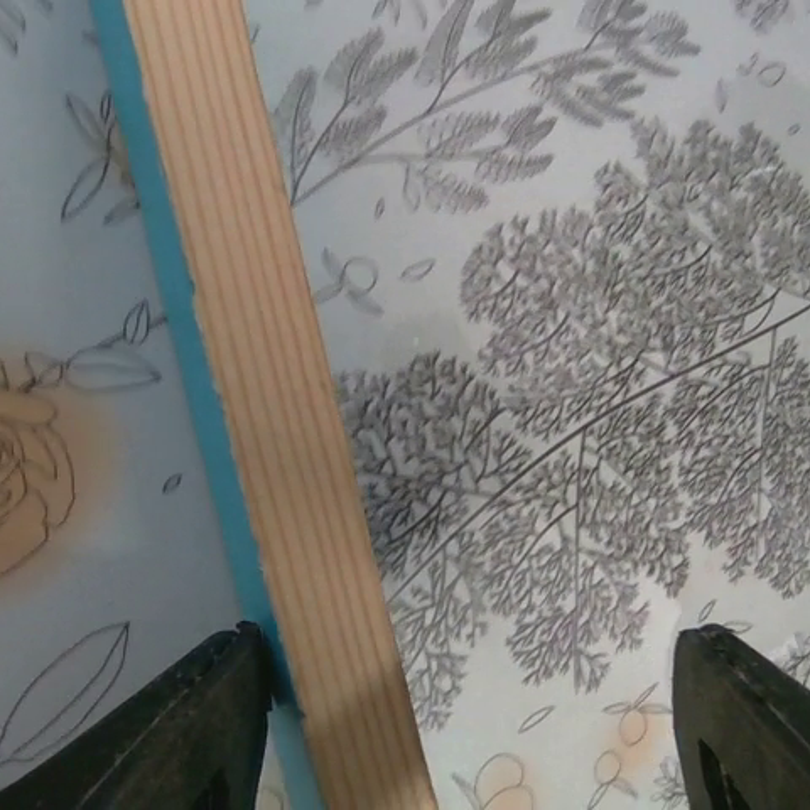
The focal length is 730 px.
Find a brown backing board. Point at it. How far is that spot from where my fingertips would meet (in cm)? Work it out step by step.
Where the fingertips would meet: at (469, 667), depth ≈ 9.5 cm
Brown backing board: at (255, 311), depth ≈ 9.9 cm
Forward = object depth − fingertip depth = 9.9 − 9.5 = 0.4 cm
Right of the fingertips ≈ -2.9 cm
Down from the fingertips ≈ -4.7 cm
Straight-line distance = √(forward² + right² + down²) = √(0.4² + (-2.9)² + (-4.7)²) = 5.5 cm
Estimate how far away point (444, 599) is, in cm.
12.2
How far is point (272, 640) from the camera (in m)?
0.097
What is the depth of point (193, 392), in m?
0.102
